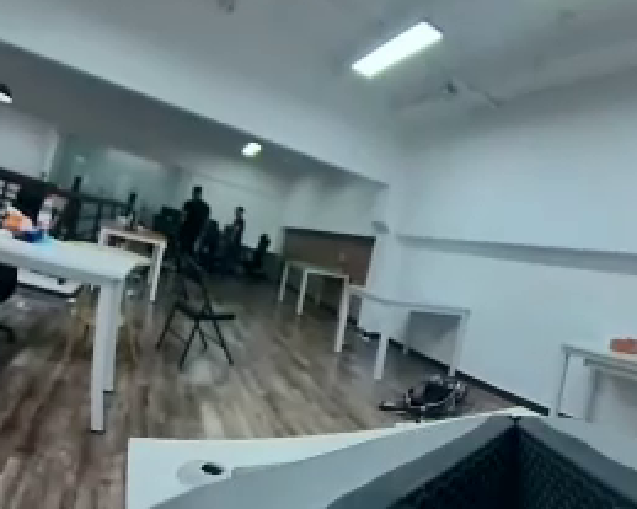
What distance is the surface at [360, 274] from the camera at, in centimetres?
550.8 centimetres
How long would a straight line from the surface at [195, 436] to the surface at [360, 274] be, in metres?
3.834 metres
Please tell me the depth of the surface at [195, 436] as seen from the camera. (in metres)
1.928 metres
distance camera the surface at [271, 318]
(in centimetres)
511.1 centimetres
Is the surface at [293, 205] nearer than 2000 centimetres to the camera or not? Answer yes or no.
yes
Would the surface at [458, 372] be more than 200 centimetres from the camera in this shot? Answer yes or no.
yes
